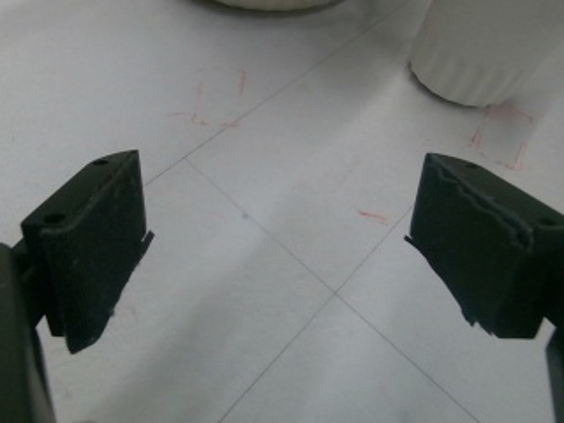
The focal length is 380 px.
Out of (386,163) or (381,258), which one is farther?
(386,163)

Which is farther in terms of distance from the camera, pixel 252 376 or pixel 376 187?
pixel 376 187

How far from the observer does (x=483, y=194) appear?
0.272 feet

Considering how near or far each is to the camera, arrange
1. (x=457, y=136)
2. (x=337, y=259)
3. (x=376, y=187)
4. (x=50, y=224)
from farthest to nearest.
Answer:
(x=457, y=136), (x=376, y=187), (x=337, y=259), (x=50, y=224)

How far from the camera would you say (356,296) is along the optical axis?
15.5 cm

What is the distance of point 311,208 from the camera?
0.569ft

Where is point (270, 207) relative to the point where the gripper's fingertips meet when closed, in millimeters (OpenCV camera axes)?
(-2, 3, 63)

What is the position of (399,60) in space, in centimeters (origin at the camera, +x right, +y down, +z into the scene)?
(7.0, -9.1, 23.5)

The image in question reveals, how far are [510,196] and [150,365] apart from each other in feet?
0.392

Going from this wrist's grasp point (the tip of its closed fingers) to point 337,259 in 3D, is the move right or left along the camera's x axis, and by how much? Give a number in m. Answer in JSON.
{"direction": "right", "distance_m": 0.026}

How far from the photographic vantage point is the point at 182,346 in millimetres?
136

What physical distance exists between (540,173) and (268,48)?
0.524 feet

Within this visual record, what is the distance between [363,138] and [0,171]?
173 mm

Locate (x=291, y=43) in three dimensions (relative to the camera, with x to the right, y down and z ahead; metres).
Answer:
(0.005, -0.102, 0.232)

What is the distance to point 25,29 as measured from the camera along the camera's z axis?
8.34 inches

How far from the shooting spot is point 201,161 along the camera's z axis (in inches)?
7.06

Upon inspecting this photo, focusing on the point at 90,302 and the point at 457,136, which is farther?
the point at 457,136

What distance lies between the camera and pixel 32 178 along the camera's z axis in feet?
0.532

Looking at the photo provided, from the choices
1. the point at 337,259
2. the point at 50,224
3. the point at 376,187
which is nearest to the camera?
the point at 50,224

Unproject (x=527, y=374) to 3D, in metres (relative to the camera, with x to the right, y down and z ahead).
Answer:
(0.090, 0.060, 0.147)

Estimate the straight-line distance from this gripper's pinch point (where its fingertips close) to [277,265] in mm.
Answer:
56

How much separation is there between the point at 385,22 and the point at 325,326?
0.204 meters

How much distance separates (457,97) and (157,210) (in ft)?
0.545

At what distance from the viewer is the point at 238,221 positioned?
0.166 metres

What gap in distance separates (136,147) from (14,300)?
0.131 metres

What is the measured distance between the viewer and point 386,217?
0.577 ft

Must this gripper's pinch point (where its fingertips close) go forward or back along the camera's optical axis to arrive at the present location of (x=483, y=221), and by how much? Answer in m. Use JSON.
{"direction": "back", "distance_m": 0.026}
